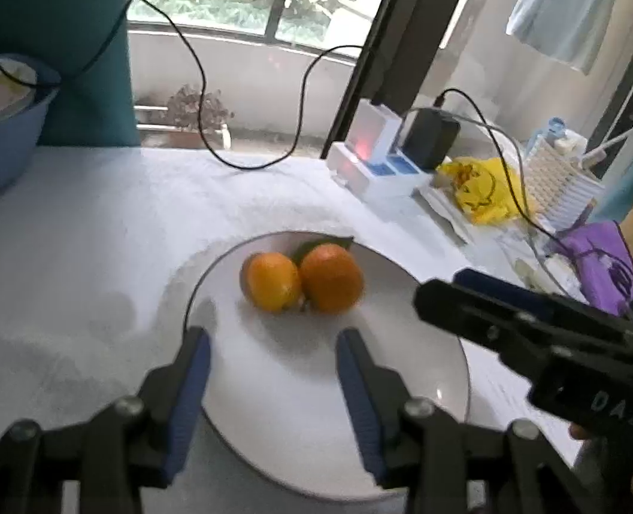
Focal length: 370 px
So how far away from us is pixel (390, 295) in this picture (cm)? 26.2 centimeters
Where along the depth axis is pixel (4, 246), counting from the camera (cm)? 18.1 centimeters
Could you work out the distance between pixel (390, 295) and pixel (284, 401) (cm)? 11.3 centimeters
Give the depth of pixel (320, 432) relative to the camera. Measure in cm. 18.4 centimeters
